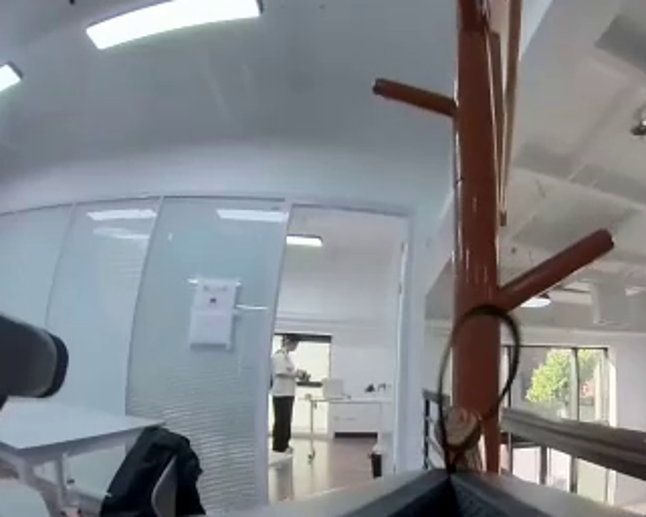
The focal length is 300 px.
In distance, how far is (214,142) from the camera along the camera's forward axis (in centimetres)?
278.8

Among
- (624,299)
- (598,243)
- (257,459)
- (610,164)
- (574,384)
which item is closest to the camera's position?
(598,243)

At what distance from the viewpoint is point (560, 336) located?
3933 millimetres

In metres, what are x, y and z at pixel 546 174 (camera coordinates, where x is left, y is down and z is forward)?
(-2.159, -0.981, 2.553)

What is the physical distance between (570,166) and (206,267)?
11.587ft

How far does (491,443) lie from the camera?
0.449 feet

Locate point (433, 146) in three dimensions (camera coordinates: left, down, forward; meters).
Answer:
(-0.870, -0.991, 2.491)

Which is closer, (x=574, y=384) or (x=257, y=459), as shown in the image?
(x=257, y=459)

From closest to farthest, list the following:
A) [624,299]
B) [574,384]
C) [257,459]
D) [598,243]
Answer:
[598,243]
[257,459]
[624,299]
[574,384]

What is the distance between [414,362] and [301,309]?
2.501 meters

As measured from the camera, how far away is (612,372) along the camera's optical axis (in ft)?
10.812

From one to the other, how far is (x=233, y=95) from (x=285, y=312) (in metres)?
2.624

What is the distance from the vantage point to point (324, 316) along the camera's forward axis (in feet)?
13.715

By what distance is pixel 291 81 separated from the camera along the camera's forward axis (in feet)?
8.829

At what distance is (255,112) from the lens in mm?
2874

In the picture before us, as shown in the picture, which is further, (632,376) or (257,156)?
(632,376)

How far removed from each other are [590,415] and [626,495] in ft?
5.302

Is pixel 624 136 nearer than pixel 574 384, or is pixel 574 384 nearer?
pixel 624 136

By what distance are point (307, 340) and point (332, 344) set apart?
0.334 meters

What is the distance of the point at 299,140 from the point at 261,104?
0.597 meters

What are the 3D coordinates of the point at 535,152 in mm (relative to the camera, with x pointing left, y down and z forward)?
(-2043, -1208, 2589)

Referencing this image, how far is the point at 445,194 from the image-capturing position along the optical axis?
6.721 ft

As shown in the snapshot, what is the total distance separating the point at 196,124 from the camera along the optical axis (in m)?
2.919
